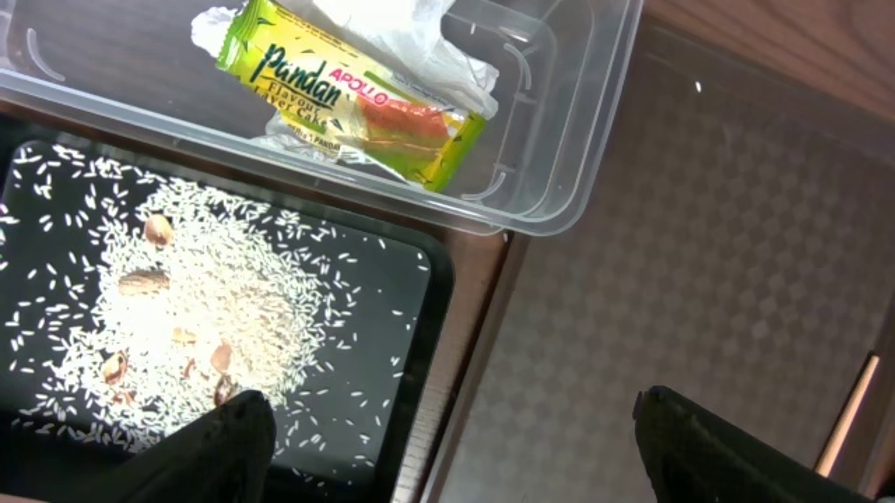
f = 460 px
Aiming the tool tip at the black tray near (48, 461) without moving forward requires 9.4 inches to the left and 6.2 inches down.
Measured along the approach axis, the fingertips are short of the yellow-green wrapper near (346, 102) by 7.3 inches.
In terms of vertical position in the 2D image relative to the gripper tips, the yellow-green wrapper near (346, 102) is further up.
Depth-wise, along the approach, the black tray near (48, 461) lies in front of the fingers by 4.5 inches.
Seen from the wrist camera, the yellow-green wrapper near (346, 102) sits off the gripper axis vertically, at 1.5 inches up.
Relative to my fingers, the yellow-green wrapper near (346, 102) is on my left.
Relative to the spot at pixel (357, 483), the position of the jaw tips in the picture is higher.
